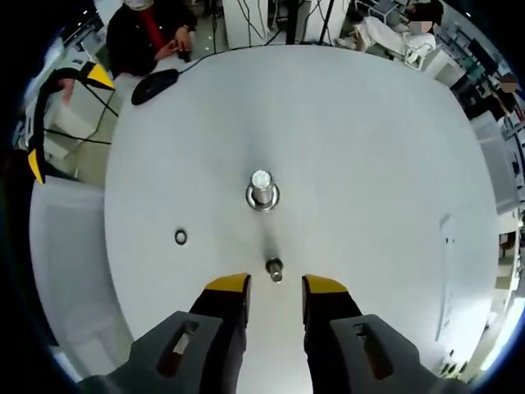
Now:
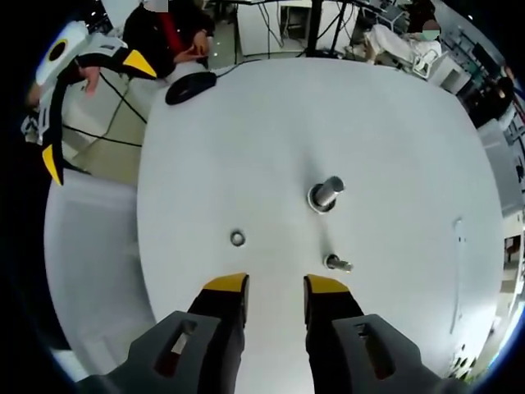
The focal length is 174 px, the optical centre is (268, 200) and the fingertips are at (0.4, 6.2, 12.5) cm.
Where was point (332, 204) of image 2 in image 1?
[275, 203]
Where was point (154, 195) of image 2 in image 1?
[118, 196]
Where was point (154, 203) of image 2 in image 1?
[118, 204]
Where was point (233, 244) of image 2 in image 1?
[177, 243]
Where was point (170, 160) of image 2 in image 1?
[131, 160]
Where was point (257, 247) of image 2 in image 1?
[199, 246]
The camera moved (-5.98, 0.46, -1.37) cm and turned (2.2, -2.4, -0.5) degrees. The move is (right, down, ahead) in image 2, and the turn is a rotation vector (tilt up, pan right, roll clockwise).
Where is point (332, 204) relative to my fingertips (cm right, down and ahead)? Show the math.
In image 1: (275, 203)
Lens distortion: small
Corrected for the turn = (275, 203) rotated by (-2.2, 2.4, 0.5) degrees = (282, 210)
Parallax in x = 282 - 332 = -50 px
Pixels from centre = 282 - 268 = 14 px
Depth = (focal length * move right - pixels from centre * move ahead) / parallax = (174 * (-5.98) - 14 * (-1.37)) / (-50) = (-1040.52 - (-19.18)) / (-50) = -1021.34 / (-50) = 20.4 cm
Right of the camera ≈ 7.8 cm
Down from the camera ≈ 0.5 cm
Offset = (right, down, depth) - fingertips = (7.8, 0.5, 20.4) - (0.4, 6.2, 12.5) = (7.4, -5.7, 7.9) cm
Between the fingers? no
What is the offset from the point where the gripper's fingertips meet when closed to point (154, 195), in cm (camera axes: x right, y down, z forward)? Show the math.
In image 1: (118, 196)
Lens distortion: too large to triangulate
Estimated depth ≈ 22.4 cm
Right of the camera ≈ -17.4 cm
Down from the camera ≈ -0.8 cm
Offset = (right, down, depth) - fingertips = (-17.4, -0.8, 22.4) - (0.4, 6.2, 12.5) = (-17.8, -7.0, 9.9) cm
Between the fingers? no
